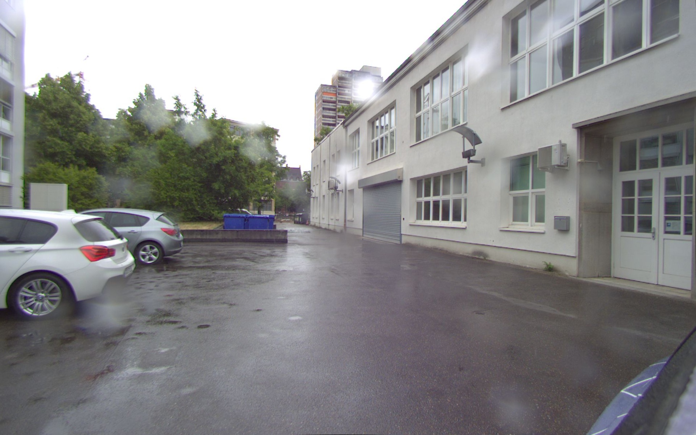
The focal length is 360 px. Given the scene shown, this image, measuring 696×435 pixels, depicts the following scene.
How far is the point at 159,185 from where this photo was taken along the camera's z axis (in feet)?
72.7

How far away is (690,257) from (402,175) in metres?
12.0

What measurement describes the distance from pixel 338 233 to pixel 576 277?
19535 millimetres

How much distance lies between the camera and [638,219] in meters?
7.99

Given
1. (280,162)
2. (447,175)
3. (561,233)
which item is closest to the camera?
(561,233)

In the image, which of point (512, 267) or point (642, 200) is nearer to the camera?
point (642, 200)

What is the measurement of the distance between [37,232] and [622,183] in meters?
11.2

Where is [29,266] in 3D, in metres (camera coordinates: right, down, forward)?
(-4.16, 0.67, 4.77)

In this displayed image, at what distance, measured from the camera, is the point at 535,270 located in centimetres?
918

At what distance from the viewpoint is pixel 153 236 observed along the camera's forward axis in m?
9.80

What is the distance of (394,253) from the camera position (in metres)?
13.1

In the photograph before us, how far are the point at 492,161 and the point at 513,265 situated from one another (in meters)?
3.38

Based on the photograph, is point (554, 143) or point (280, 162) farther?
point (280, 162)

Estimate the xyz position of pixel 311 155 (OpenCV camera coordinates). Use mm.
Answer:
(-3918, -6797, 44118)

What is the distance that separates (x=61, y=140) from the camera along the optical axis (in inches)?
1269

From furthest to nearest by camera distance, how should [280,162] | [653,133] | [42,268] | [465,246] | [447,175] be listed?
[280,162], [447,175], [465,246], [653,133], [42,268]

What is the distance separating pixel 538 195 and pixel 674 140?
353 centimetres

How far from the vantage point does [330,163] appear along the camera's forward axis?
33.7 metres

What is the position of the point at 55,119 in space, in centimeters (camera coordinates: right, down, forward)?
(-2554, -801, 3190)

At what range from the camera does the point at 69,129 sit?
32.3 metres

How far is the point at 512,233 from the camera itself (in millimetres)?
10672

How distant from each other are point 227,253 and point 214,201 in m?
12.0

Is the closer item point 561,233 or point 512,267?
point 561,233
